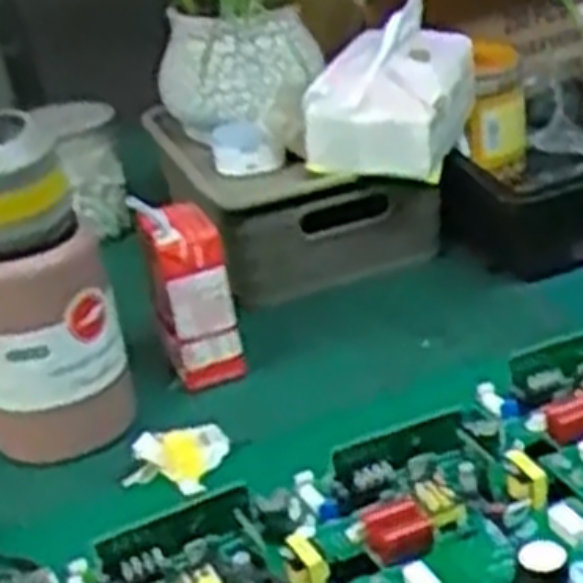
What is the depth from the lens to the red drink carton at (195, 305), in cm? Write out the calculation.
Opposite edges: (170, 203), (214, 386)
Physical size across the view ~ 12.4 cm
Size in pixels = sqrt((214 - 170)**2 + (386 - 203)**2) = 188 px
Focal length ~ 1250 px
Depth = focal length * physical size / size in pixels = 1250 * 12.4 / 188 = 82.4 cm
